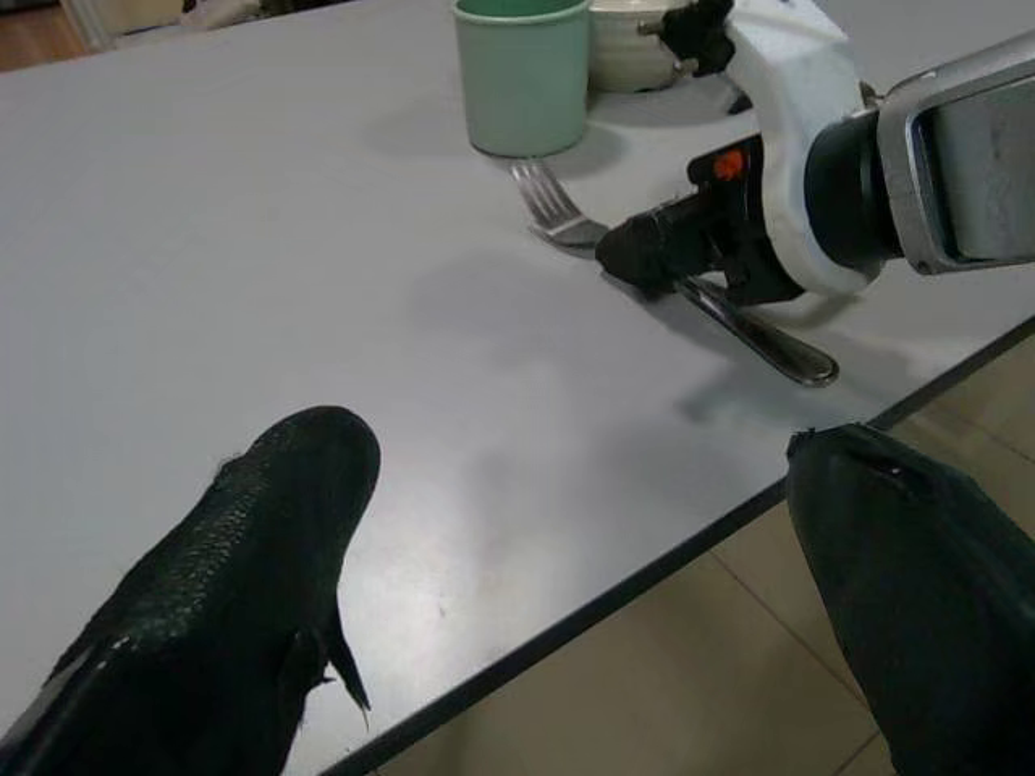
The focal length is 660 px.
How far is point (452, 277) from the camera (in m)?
0.318
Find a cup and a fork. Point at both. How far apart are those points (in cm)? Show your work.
Cup: at (521, 73), depth ≈ 35.5 cm
Fork: at (560, 206), depth ≈ 35.0 cm
Gap in the image plane ≈ 7.7 cm
Depth gap = 35.5 - 35.0 = 0.5 cm
Distance = √(gap in the image plane² + depth gap²) = √(7.7² + 0.5²) = 7.7 cm
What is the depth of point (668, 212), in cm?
24.9
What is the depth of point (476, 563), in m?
0.215
